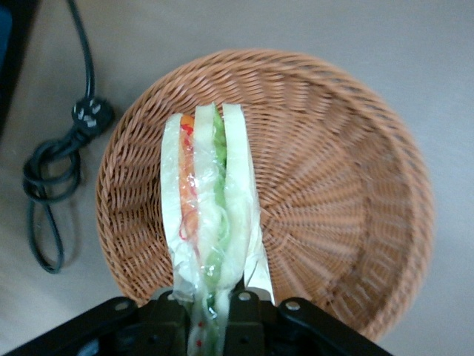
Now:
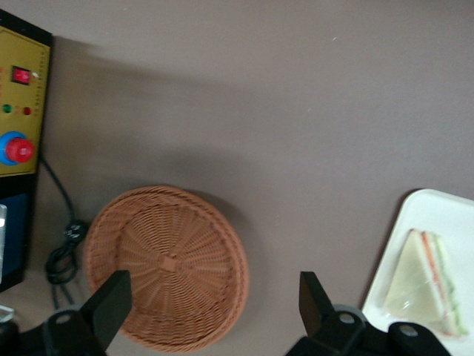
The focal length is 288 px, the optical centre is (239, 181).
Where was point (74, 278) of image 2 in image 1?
[71, 198]
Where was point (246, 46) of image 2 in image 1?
out of view
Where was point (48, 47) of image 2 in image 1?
out of view
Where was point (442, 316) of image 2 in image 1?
out of view
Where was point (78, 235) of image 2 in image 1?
[94, 123]
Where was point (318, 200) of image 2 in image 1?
out of view
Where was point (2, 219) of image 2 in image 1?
out of view
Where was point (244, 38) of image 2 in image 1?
out of view
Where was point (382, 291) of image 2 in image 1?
out of view
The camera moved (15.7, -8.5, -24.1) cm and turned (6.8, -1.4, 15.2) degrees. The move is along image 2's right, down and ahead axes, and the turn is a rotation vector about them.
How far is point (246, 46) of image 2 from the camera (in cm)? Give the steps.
Match in image 1: out of view, so can't triangulate
Depth by eye ≈ 46.3 cm
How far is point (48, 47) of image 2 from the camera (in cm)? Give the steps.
Match in image 1: out of view, so can't triangulate
Depth by eye ≈ 49.8 cm
